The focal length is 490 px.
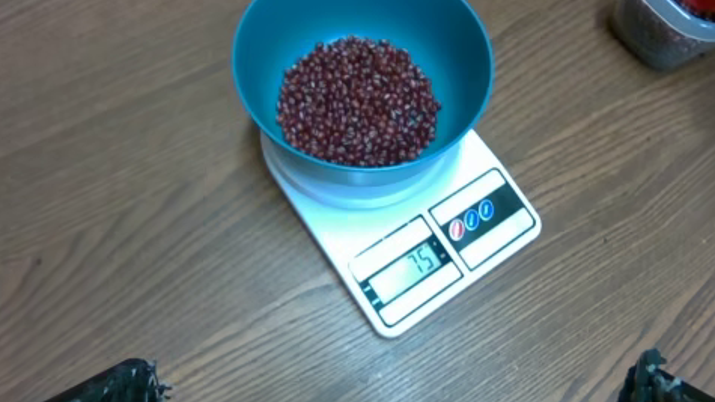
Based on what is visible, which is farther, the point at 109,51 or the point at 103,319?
the point at 109,51

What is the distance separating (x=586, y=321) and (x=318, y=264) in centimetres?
20.6

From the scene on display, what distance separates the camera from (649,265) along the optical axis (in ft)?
1.214

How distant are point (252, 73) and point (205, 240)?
0.422 ft

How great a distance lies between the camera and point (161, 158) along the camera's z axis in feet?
1.307

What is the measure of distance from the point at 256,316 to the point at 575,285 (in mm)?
240

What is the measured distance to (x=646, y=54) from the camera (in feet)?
1.423

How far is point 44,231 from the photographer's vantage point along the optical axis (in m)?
0.374

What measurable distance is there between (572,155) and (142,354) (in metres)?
0.366

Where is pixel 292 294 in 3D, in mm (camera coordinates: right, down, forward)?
(-46, 68, 358)

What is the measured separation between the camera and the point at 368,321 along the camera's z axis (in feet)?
1.150

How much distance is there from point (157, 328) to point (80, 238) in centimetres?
9.1

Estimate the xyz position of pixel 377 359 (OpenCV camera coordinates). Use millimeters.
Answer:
(14, 111, 340)

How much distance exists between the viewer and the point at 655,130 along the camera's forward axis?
418 mm

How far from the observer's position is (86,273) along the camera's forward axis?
36.2 cm

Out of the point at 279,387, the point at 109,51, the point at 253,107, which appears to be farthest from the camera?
the point at 109,51

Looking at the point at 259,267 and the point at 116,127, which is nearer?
the point at 259,267

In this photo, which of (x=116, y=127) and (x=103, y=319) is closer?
(x=103, y=319)

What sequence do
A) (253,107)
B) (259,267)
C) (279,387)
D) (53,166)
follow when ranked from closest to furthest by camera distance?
(253,107) → (279,387) → (259,267) → (53,166)

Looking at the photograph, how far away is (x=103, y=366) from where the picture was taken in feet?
1.107

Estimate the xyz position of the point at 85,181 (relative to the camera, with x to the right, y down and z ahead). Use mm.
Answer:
(-206, -15, 390)

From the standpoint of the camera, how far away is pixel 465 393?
1.090ft

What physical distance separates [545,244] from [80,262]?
1.138 ft
